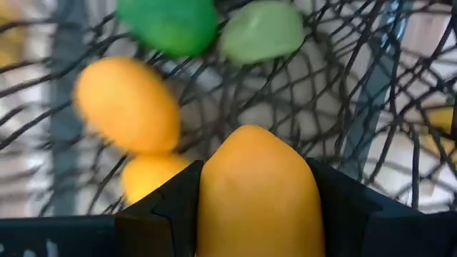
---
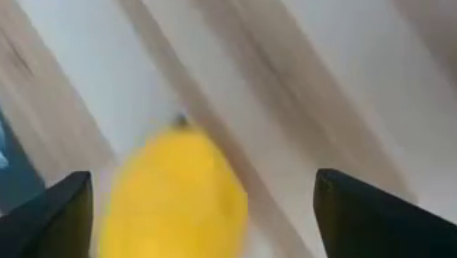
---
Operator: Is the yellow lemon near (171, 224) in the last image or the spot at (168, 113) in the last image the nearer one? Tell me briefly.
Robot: the yellow lemon near (171, 224) in the last image
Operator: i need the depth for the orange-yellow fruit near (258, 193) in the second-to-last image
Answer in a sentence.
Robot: It's 8.1 centimeters away.
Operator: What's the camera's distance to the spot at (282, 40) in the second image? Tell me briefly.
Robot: About 17.8 centimeters.
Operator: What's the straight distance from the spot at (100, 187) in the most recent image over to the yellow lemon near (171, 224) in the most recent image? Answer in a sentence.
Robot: I get 6.3 centimeters.
